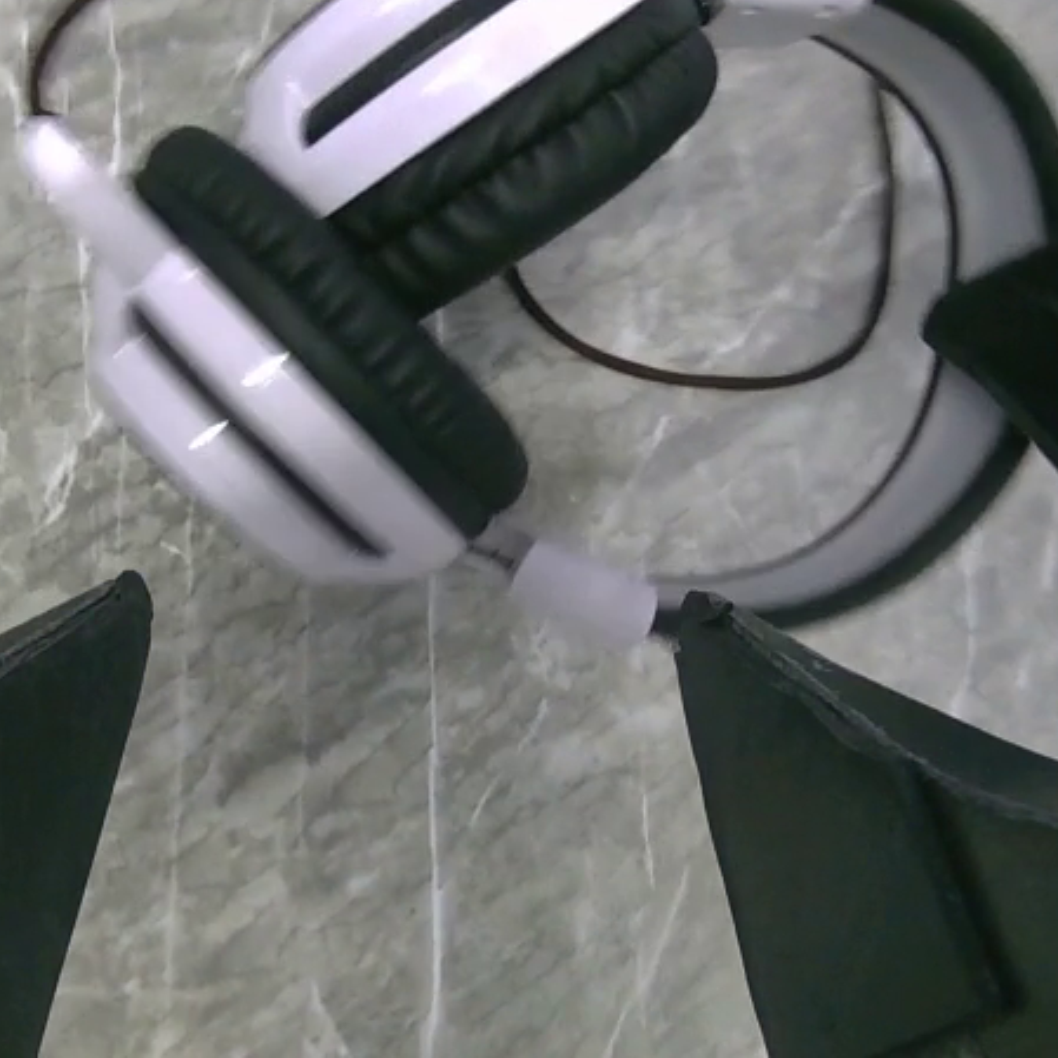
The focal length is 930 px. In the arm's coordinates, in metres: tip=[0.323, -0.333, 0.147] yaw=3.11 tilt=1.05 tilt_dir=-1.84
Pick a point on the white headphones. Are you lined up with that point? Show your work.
White headphones: pixel (491, 81)
Going straight down, the gripper lands at: (260, 608)
Gap right in the image ≈ 0.005 m
Gap up in the image ≈ 0.083 m
Image right, in the arm's axes = (cos(yaw), sin(yaw)) = (cos(3.11), sin(3.11)) = (-1.000, 0.032)
Image up, in the arm's axes = (-sin(yaw), cos(yaw)) = (-0.032, -1.000)
Move = gap right · image right + gap up · image up = 0.005 · (-1.000, 0.032) + 0.083 · (-0.032, -1.000) = (-0.008, -0.083) m
Target = tip + move = (0.323, -0.333) + (-0.008, -0.083) = (0.315, -0.416) m
Distance to move = √((-0.008)² + (-0.083)²) = 0.083 m
Lined up (within 0.02 m)? 0.083 ≥ 0.02, so no
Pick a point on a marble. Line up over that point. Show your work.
Marble: pixel (408, 828)
Going straight down, the gripper lands at: (260, 608)
Gap right in the image ≈ 0.048 m
Gap up in the image ≈ -0.067 m
Image right, in the arm's axes = (cos(yaw), sin(yaw)) = (cos(3.11), sin(3.11)) = (-1.000, 0.032)
Image up, in the arm's axes = (-sin(yaw), cos(yaw)) = (-0.032, -1.000)
Move = gap right · image right + gap up · image up = 0.048 · (-1.000, 0.032) + (-0.067) · (-0.032, -1.000) = (-0.046, 0.069) m
Target = tip + move = (0.323, -0.333) + (-0.046, 0.069) = (0.277, -0.264) m
Distance to move = √((-0.046)² + 0.069²) = 0.083 m
Lined up before the move (within 0.02 m)? 0.083 ≥ 0.02, so no
